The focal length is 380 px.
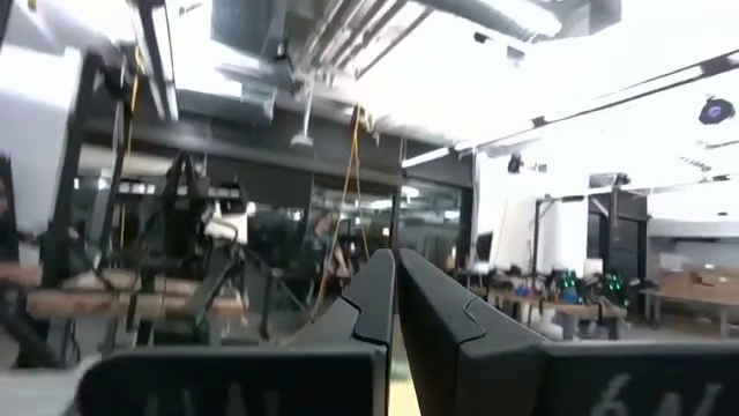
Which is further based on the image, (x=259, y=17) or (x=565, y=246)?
(x=565, y=246)

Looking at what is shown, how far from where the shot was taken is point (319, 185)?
4.927 m

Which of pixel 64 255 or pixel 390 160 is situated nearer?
pixel 64 255

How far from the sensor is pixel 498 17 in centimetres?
252.4

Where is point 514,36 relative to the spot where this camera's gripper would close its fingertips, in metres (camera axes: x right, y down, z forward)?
(1.027, -1.225, 2.539)

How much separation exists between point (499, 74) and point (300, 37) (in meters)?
1.931

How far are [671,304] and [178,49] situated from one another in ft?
19.945

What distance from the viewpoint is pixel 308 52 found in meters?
3.666

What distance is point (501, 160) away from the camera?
5.332m

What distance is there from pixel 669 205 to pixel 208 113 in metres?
5.739

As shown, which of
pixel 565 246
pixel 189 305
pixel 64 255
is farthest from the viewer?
pixel 565 246

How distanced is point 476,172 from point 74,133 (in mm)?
4729

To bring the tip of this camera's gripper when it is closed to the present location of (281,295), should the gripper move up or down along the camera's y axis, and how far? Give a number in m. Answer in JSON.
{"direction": "down", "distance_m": 0.938}

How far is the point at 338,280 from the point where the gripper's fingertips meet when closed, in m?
4.362

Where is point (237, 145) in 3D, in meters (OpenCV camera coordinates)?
(-1.608, -0.772, 4.668)

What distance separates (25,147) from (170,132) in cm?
149.7

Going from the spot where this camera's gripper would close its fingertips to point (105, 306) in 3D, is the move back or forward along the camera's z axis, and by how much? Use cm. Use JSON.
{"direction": "forward", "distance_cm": 134.5}

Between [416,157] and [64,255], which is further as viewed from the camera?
[416,157]

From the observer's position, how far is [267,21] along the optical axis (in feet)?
10.664

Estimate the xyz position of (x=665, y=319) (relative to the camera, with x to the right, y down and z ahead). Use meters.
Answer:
(3.517, 1.320, 4.405)

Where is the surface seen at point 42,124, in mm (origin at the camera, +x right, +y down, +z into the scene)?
(-2675, -684, 3076)

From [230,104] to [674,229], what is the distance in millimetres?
5471

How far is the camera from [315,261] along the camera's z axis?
448.2 centimetres

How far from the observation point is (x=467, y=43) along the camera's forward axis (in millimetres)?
3259

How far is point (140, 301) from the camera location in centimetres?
148.5

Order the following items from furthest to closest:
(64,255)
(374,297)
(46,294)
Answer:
(64,255) > (46,294) > (374,297)

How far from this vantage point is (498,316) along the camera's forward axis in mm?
70
